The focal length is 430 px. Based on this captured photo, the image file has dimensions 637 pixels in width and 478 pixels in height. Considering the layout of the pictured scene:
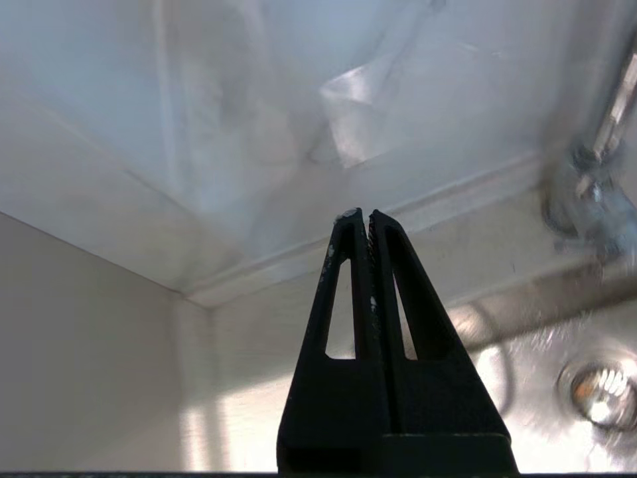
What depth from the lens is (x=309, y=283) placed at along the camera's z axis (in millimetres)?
426

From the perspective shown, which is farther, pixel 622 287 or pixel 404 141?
pixel 622 287

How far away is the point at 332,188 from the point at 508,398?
1.349ft

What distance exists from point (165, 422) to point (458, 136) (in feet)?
1.132

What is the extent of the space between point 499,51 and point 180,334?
0.370 meters

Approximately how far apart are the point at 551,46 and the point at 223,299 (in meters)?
0.343

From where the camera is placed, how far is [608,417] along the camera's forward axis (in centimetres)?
51.6

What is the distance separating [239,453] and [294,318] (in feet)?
0.414

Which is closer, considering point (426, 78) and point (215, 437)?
point (426, 78)

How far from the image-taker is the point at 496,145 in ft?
1.103

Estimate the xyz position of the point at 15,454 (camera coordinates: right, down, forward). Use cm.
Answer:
(-17.9, 12.7, 25.7)

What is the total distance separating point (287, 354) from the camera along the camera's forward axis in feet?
1.314

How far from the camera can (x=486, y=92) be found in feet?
0.930

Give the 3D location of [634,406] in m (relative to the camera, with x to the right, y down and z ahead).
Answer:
(0.386, 0.205, 0.512)

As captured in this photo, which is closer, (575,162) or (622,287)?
(575,162)

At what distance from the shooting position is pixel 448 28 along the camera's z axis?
0.233 meters

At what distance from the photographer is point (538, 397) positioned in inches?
21.65

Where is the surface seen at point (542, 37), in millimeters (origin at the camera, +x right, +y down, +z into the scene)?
(134, -120, 255)

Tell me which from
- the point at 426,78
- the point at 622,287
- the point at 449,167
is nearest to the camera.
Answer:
the point at 426,78

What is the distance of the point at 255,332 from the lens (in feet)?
1.367

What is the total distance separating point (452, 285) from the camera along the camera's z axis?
39.3 cm

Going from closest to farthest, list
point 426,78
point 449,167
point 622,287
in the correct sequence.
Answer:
point 426,78, point 449,167, point 622,287

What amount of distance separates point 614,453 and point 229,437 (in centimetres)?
45.6
